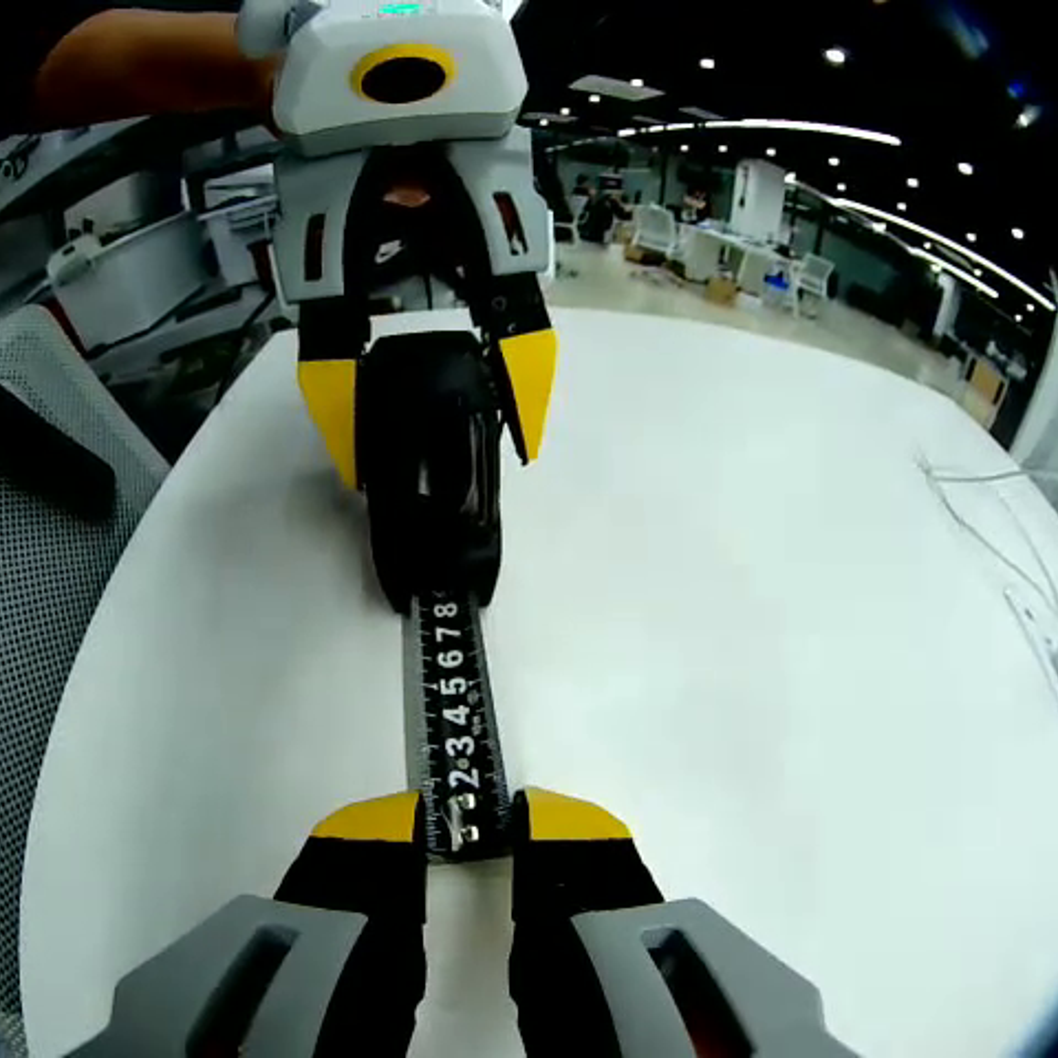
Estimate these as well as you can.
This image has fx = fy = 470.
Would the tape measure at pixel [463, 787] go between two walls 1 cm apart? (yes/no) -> no
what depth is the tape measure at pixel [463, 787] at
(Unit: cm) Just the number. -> 11.8
